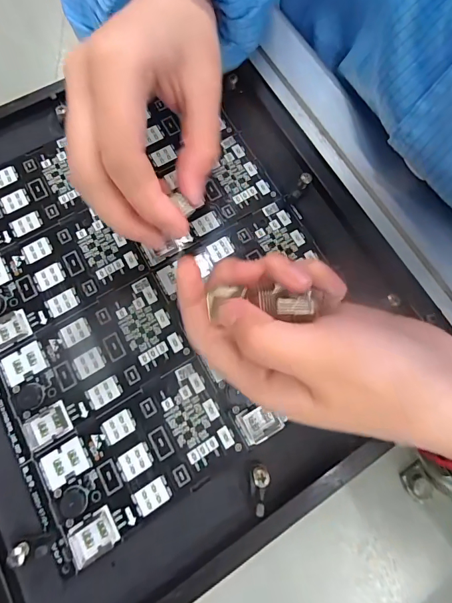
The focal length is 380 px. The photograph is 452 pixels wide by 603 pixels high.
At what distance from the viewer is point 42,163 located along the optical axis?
0.760 ft

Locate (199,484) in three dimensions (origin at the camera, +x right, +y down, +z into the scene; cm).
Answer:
(-1.6, 8.7, 22.7)

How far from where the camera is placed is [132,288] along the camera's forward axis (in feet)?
0.760

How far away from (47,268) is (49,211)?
3.8 cm

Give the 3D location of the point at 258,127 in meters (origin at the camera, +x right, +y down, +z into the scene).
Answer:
(0.023, -0.127, 0.248)

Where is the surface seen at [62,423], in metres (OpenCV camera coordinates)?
(-0.090, 0.059, 0.223)

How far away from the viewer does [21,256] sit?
0.746 feet

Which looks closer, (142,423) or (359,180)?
(142,423)

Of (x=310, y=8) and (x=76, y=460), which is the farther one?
(x=310, y=8)

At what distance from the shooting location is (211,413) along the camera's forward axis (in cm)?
23.1

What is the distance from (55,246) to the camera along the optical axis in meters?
0.229

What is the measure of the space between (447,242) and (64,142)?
0.265 m

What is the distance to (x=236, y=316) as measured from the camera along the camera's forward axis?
163 millimetres

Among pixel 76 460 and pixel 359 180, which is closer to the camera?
pixel 76 460

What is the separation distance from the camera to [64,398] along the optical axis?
8.83 inches

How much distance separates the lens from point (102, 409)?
0.226m

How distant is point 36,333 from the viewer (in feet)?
0.738

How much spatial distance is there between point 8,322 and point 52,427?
6.3cm

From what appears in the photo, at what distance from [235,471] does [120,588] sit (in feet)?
0.246

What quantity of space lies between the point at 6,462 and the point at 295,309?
0.559ft

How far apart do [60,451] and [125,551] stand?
0.057 m
